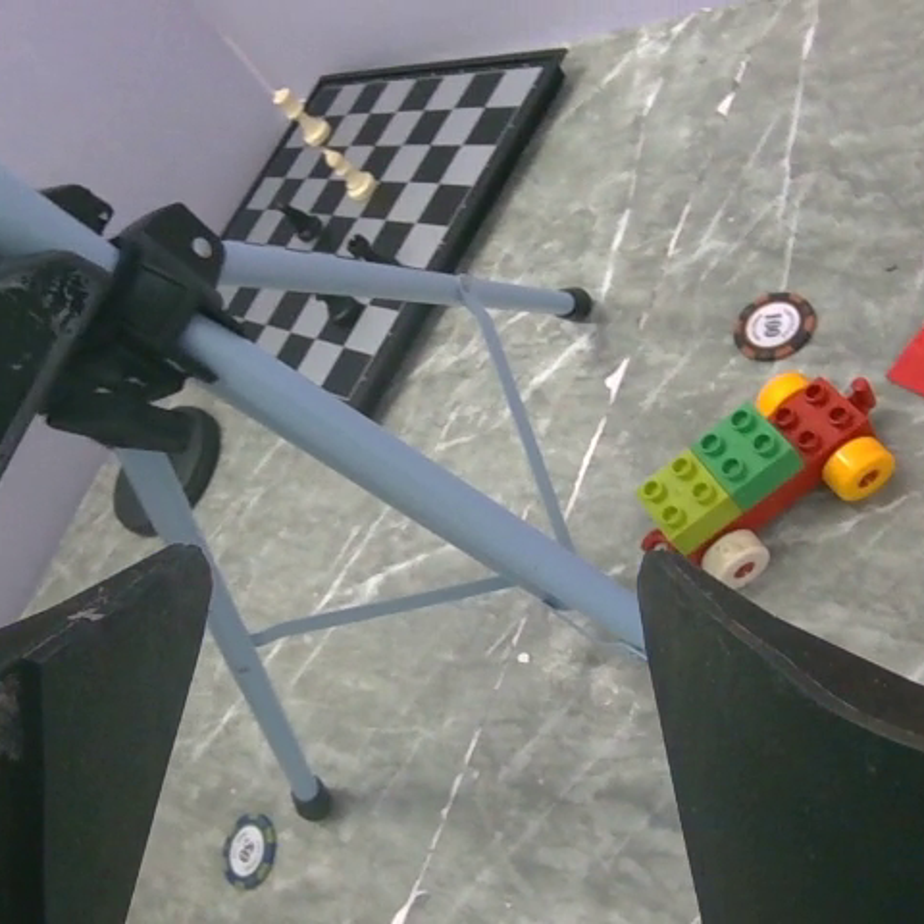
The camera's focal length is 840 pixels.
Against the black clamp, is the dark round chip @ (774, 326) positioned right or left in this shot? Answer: Right.
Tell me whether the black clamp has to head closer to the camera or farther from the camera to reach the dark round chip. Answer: Farther.
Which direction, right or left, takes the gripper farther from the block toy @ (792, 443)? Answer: Left.
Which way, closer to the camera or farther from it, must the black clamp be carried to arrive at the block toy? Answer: Farther.
